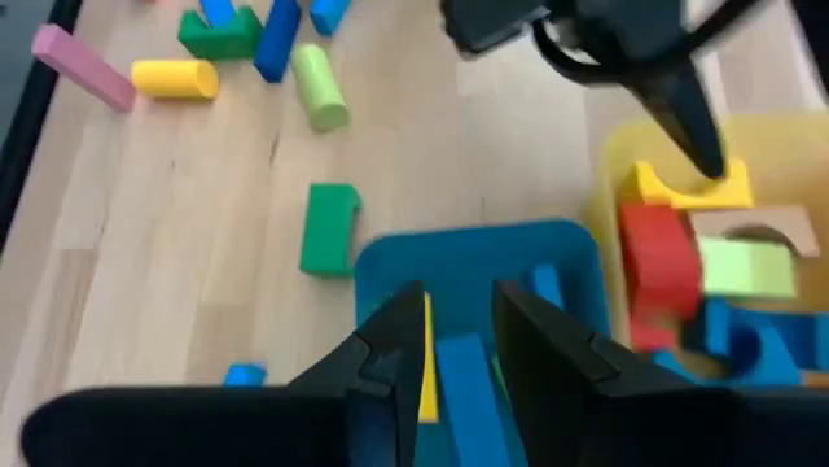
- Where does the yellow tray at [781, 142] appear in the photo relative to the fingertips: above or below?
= above
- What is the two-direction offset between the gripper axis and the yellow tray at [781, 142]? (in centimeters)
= right by 19.7; up by 2.1
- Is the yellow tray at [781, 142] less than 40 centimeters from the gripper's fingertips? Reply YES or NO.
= YES
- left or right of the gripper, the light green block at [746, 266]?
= right
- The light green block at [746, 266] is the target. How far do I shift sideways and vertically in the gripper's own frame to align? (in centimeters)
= right by 16.7; down by 4.0
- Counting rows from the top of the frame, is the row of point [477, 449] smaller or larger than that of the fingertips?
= larger
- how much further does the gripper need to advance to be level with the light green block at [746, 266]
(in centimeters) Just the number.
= 10.9
